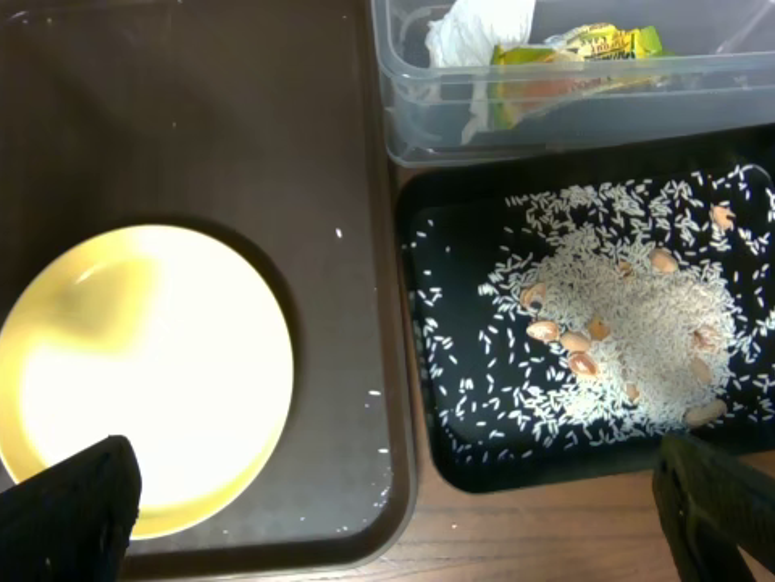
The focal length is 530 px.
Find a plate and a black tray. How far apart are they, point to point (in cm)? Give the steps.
Plate: at (144, 354), depth ≈ 33.4 cm
Black tray: at (452, 196), depth ≈ 34.4 cm
Offset across the image ≈ 22.3 cm
Depth offset = 34.4 − 33.4 = 1.0 cm
Straight-line distance = √(offset across the image² + depth offset²) = √(22.3² + 1.0²) = 22.3 cm
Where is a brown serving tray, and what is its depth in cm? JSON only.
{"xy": [173, 112], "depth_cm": 36.7}
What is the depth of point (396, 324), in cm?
33.1
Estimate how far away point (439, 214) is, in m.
0.35
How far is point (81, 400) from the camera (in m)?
0.33
